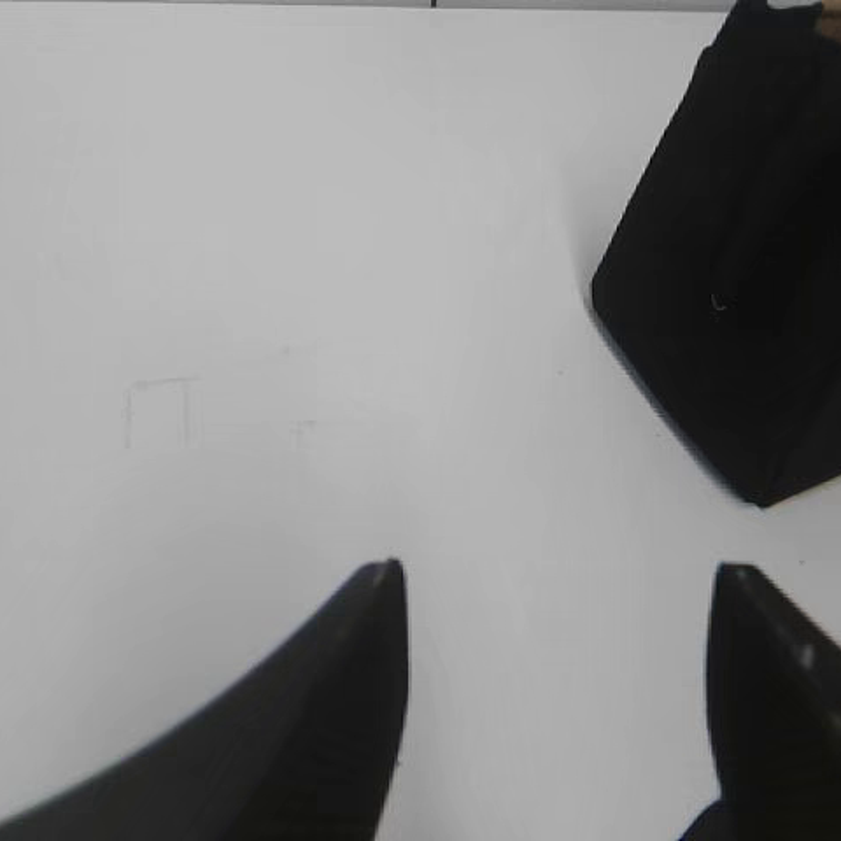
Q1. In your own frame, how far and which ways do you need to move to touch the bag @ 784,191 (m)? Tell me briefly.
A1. It's 0.082 m right, 0.032 m up and 0.215 m forward.

